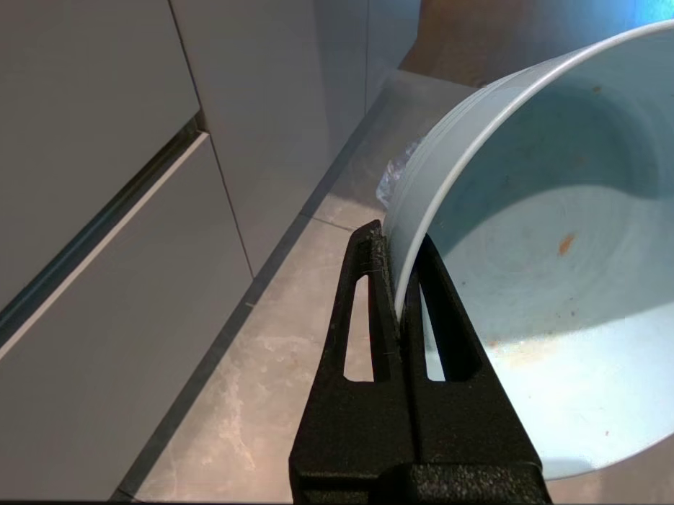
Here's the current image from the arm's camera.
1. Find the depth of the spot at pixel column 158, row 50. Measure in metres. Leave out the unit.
0.437
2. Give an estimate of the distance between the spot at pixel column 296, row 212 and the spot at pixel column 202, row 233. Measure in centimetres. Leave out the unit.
29.5
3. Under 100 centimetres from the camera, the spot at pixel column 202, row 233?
yes
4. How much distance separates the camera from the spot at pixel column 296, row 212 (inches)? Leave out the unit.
34.7
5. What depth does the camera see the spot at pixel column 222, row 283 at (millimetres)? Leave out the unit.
699
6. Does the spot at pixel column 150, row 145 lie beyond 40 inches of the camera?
no
